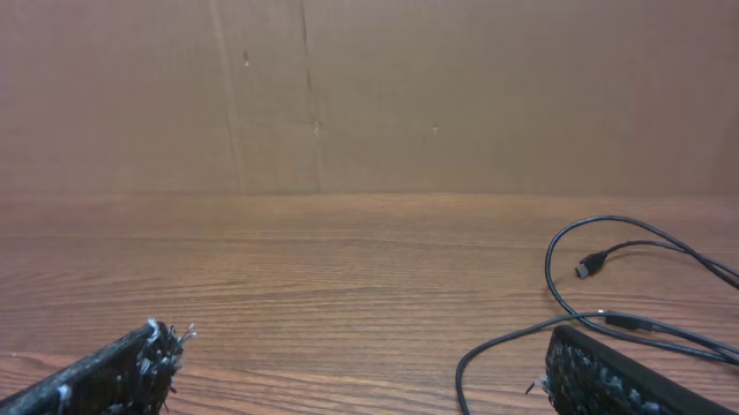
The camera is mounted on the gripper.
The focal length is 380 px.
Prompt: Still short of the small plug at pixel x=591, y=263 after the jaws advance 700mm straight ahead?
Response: No.

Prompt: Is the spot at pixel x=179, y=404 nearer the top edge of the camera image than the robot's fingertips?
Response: No.

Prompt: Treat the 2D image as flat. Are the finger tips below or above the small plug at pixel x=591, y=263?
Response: Below.

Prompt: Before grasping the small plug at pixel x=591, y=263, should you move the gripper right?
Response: Yes.

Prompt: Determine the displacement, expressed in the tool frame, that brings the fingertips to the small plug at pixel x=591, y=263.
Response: Right: 248mm, down: 158mm, forward: 279mm.

